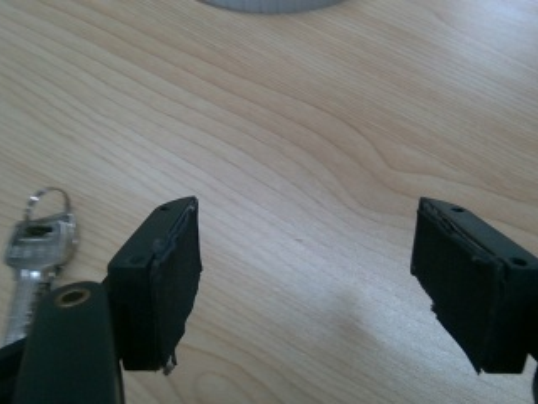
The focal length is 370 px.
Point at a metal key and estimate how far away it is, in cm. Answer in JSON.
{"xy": [41, 244], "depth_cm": 14.5}
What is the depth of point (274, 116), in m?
0.184
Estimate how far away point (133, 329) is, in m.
0.069
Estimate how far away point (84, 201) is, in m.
0.166
